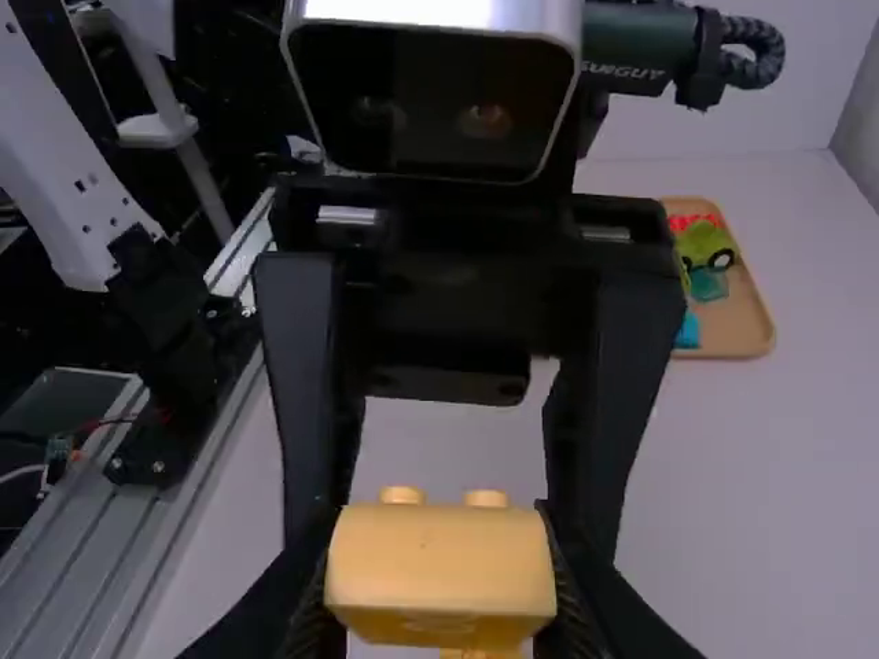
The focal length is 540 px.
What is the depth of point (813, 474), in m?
0.413
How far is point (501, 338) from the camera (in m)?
0.147
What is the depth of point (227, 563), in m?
0.424
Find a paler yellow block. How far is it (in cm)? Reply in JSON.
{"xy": [422, 575], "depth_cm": 7.2}
